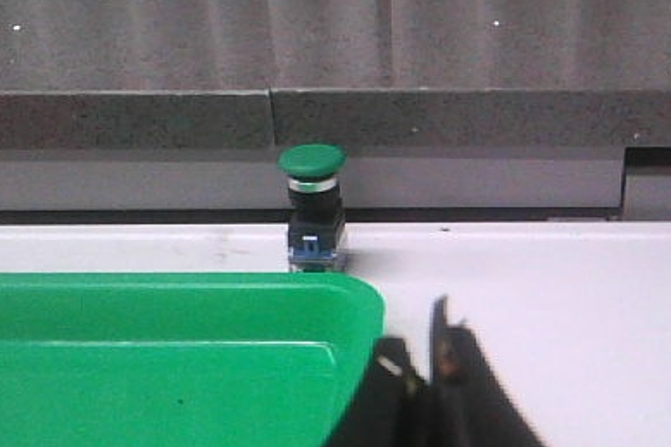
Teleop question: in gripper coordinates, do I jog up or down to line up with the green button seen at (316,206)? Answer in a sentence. Shift down.
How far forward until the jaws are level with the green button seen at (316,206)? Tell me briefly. Estimated 34.1 cm.
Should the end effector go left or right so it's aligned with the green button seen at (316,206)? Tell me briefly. Left!
